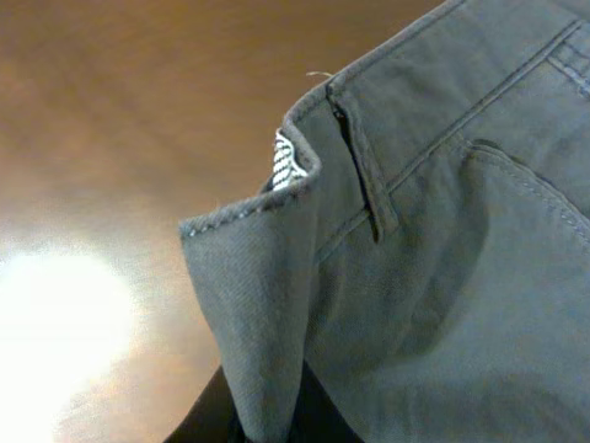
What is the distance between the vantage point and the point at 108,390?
0.769ft

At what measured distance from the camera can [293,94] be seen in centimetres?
24.4

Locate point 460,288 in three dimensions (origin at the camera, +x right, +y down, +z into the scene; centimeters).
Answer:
(8.3, 3.4, 20.8)

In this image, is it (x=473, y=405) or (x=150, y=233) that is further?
(x=150, y=233)

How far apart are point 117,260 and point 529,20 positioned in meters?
0.278

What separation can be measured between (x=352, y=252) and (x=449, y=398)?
83 mm

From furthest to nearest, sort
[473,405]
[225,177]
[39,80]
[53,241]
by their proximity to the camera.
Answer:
[39,80], [53,241], [225,177], [473,405]

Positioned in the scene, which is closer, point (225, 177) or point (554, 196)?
point (554, 196)

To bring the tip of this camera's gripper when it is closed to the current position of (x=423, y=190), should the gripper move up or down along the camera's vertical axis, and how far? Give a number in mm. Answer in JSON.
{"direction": "up", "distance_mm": 51}

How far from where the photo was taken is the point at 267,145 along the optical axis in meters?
0.241

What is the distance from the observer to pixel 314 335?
0.212 meters

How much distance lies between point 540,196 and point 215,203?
174 mm

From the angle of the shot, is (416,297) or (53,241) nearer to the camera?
(416,297)

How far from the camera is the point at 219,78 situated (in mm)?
259

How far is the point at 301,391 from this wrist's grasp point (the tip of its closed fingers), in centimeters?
2.7

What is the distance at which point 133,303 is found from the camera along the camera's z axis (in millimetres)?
242

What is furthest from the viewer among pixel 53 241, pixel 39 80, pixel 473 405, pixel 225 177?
pixel 39 80

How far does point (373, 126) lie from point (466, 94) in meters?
0.053

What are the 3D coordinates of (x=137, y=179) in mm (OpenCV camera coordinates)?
(-106, -28, 260)

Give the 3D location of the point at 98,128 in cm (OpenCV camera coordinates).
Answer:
(-14.2, -6.7, 27.6)

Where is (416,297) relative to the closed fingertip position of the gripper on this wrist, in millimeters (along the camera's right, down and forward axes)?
(69, 4, 115)

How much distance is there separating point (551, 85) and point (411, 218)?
3.92 inches

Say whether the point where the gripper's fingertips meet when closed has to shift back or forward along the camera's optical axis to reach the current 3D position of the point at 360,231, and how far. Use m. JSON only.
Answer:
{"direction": "forward", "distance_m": 0.125}

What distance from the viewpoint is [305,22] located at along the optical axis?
0.826 feet

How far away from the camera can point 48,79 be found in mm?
299

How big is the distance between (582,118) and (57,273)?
0.323 metres

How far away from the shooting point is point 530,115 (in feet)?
0.711
